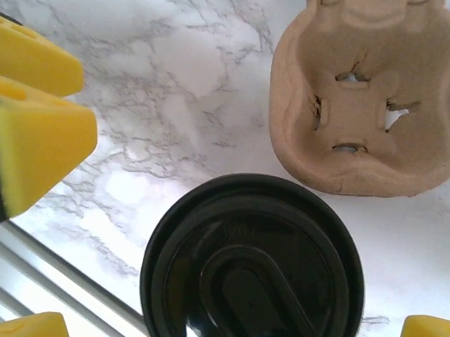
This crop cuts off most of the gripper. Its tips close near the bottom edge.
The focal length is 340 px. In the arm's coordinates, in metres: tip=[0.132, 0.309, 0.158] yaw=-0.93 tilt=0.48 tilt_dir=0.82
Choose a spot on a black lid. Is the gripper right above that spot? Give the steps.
Black lid: at (252, 285)
Going straight down, the gripper lands at: (241, 305)
Gap right in the image ~ 0.003 m
Gap up in the image ~ 0.008 m
Image right, in the arm's axes = (cos(yaw), sin(yaw)) = (cos(-0.93), sin(-0.93)) = (0.598, -0.802)
Image up, in the arm's axes = (-sin(yaw), cos(yaw)) = (0.802, 0.598)
Move = gap right * image right + gap up * image up = 0.003 * (0.598, -0.802) + 0.008 * (0.802, 0.598) = (0.008, 0.002) m
New position = tip + move = (0.132, 0.309) + (0.008, 0.002) = (0.140, 0.311) m
Length of the move = sqrt(0.008**2 + 0.002**2) = 0.008 m
Lined up (within 0.02 m)? 0.008 < 0.02, so yes
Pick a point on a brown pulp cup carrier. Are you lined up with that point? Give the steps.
Brown pulp cup carrier: at (361, 56)
Going straight down, the gripper lands at: (241, 305)
Gap right in the image ~ 0.065 m
Gap up in the image ~ 0.127 m
Image right, in the arm's axes = (cos(yaw), sin(yaw)) = (cos(-0.93), sin(-0.93)) = (0.598, -0.802)
Image up, in the arm's axes = (-sin(yaw), cos(yaw)) = (0.802, 0.598)
Move = gap right * image right + gap up * image up = 0.065 * (0.598, -0.802) + 0.127 * (0.802, 0.598) = (0.141, 0.024) m
New position = tip + move = (0.132, 0.309) + (0.141, 0.024) = (0.273, 0.333) m
Length of the move = sqrt(0.141**2 + 0.024**2) = 0.143 m
Lined up (within 0.02 m)? 0.143 >= 0.02, so no
